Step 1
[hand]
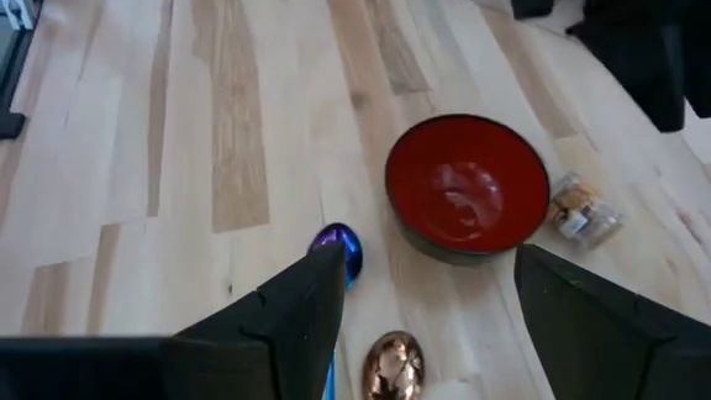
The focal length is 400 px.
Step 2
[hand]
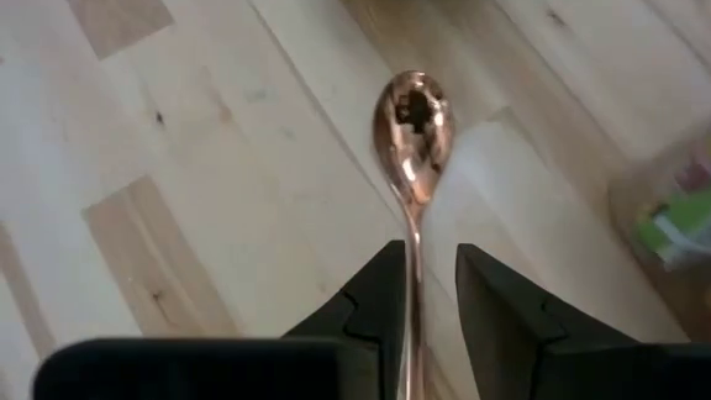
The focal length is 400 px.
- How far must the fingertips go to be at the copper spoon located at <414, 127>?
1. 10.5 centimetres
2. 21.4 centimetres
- 1
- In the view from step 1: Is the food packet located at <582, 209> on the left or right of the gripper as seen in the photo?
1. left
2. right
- 2
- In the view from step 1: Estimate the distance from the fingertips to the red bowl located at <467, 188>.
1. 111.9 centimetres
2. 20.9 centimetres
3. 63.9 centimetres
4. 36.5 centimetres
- 2
